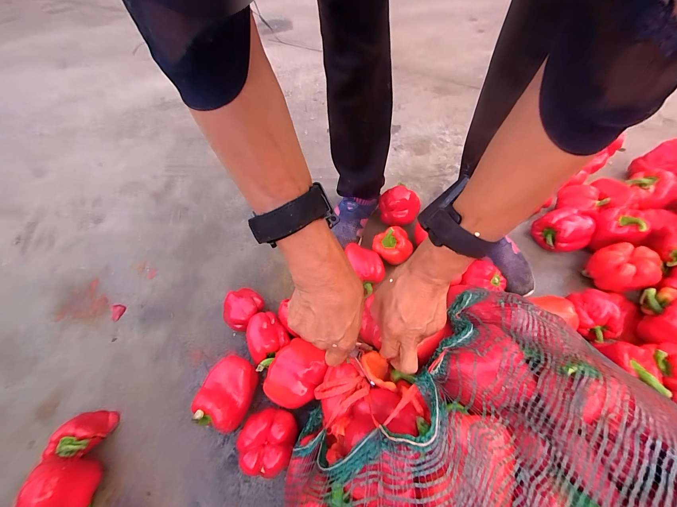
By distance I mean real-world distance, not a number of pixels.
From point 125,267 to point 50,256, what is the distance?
0.217 m

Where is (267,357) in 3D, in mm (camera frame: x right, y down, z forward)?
(-118, 172, 470)

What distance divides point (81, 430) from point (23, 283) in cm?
42.6

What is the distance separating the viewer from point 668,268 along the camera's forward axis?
0.493 m

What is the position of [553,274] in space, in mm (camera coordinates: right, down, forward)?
(432, 43, 572)

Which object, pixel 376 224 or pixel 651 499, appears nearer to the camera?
pixel 651 499

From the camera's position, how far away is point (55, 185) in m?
0.823

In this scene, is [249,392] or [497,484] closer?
[497,484]

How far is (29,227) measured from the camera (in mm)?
732

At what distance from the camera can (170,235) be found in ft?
2.288

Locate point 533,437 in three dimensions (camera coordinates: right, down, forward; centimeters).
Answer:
(18.1, 17.1, 26.5)

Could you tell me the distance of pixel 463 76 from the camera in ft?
3.717

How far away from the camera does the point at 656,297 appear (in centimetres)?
48.2

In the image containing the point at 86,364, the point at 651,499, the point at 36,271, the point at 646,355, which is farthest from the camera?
the point at 36,271

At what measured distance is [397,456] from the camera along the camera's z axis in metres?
0.274

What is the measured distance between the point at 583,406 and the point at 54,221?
1.096 metres

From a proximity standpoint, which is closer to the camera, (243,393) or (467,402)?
(467,402)

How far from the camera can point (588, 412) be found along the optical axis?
26.4 centimetres

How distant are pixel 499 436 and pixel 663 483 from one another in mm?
119

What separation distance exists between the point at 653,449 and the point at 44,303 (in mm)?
957

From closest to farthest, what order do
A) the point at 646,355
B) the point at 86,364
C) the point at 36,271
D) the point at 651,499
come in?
the point at 651,499
the point at 646,355
the point at 86,364
the point at 36,271

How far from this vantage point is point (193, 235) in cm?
69.6

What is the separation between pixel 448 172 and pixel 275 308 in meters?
0.569
